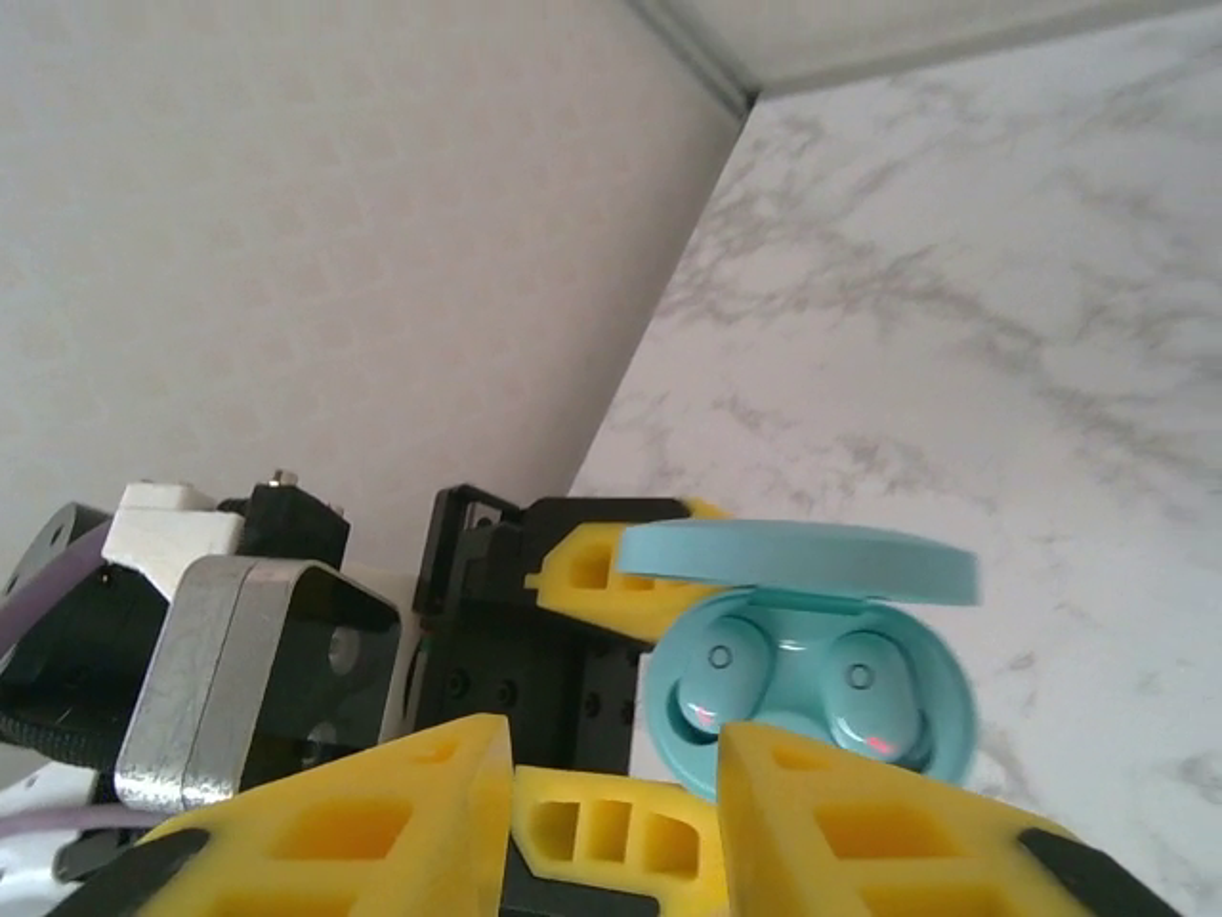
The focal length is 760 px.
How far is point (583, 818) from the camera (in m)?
0.144
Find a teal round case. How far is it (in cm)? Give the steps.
Location: (799, 616)
Endpoints: (652, 659), (953, 659)
Apparent size = 953 - 652 = 301 px
Physical size ≈ 5.4 cm
Depth = focal length * physical size / apparent size = 760 * 5.4 / 301 = 13.6 cm
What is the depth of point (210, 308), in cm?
60.1
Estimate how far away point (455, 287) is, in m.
0.723
